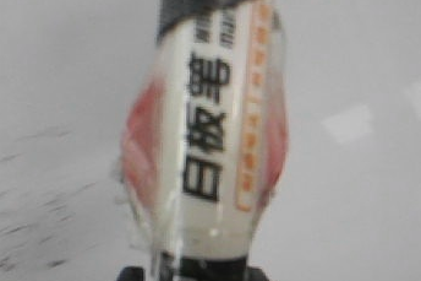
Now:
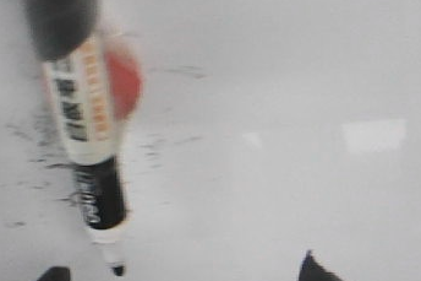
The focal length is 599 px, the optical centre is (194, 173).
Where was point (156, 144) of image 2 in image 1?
[55, 199]
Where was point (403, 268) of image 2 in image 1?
[336, 253]
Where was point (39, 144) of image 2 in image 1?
out of view
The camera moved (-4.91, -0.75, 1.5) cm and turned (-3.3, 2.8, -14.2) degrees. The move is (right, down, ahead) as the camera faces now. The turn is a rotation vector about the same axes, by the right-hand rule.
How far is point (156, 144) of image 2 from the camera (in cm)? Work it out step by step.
Match in image 1: (55, 199)
Lens distortion: small
Corrected for the turn = (55, 199) rotated by (3.3, -2.8, 14.2) degrees = (26, 126)
Parallax in x = 26 - 156 = -130 px
Pixels from centre = 26 - 194 = -168 px
Depth = (focal length * move right - pixels from centre * move ahead) / parallax = (599 * (-4.91) - (-168) * 1.5) / (-130) = (-2941.09 - (-252)) / (-130) = -2689.09 / (-130) = 20.7 cm
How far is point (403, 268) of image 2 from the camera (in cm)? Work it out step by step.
Match in image 1: (336, 253)
Lens distortion: small
Corrected for the turn = (336, 253) rotated by (3.3, -2.8, 14.2) degrees = (286, 246)
Parallax in x = 286 - 403 = -117 px
Pixels from centre = 286 - 194 = 92 px
Depth = (focal length * move right - pixels from centre * move ahead) / parallax = (599 * (-4.91) - 92 * 1.5) / (-117) = (-2941.09 - 138) / (-117) = -3079.09 / (-117) = 26.3 cm
